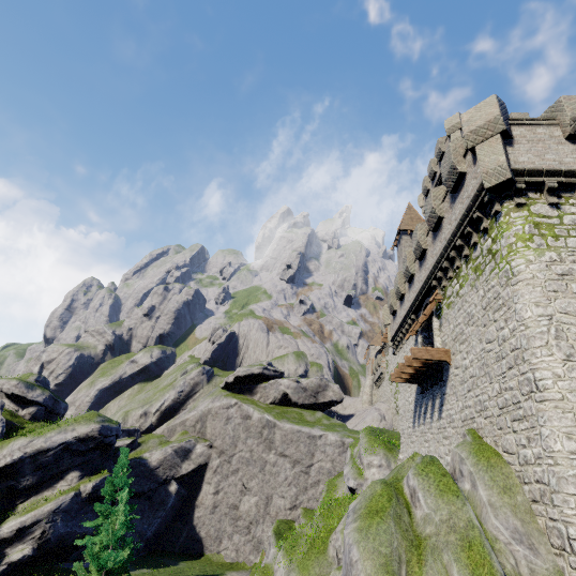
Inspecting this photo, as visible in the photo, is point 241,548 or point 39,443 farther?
point 241,548

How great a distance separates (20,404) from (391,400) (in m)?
47.1

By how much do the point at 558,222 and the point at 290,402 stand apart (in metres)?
45.8

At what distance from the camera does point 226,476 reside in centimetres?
4462

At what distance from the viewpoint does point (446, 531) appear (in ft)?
28.3

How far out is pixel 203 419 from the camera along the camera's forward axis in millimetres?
49473

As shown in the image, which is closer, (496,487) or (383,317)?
(496,487)

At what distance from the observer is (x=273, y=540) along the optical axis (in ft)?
109

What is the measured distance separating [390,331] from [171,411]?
42.6 metres

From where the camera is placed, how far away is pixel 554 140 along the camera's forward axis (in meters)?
12.4

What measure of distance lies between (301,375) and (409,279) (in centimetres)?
4849

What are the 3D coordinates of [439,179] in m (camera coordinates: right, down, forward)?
(14.94, -10.71, 33.35)

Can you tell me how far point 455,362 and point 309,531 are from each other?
14811 millimetres

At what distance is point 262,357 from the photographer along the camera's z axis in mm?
76581

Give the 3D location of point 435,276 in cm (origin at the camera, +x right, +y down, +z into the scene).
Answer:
(795, -61, 1842)

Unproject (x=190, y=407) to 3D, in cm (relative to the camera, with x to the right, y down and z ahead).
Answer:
(-1542, 1878, 5464)

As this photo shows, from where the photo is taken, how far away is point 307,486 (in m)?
39.9

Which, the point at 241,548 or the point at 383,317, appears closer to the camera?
the point at 383,317

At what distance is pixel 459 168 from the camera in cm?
1432

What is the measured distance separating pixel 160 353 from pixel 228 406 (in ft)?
121

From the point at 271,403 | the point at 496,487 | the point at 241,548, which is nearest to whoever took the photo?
the point at 496,487

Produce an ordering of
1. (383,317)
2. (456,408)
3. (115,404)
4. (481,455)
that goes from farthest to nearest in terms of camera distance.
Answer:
(115,404) → (383,317) → (456,408) → (481,455)

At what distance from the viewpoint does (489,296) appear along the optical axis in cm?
1267
